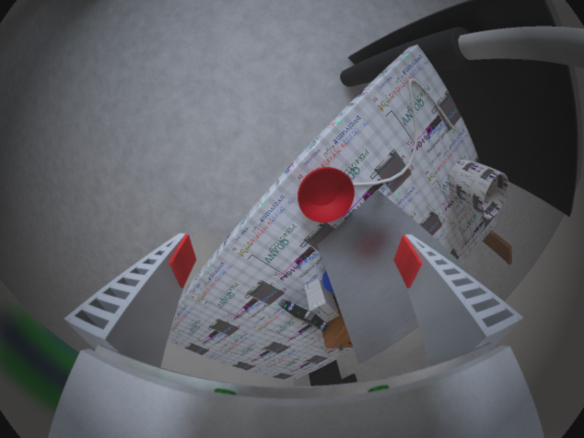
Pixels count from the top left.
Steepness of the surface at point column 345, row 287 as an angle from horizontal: 90°
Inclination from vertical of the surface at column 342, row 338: 90°
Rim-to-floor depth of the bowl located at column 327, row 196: 1.2 inches
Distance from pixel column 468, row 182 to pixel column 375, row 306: 12.2 inches
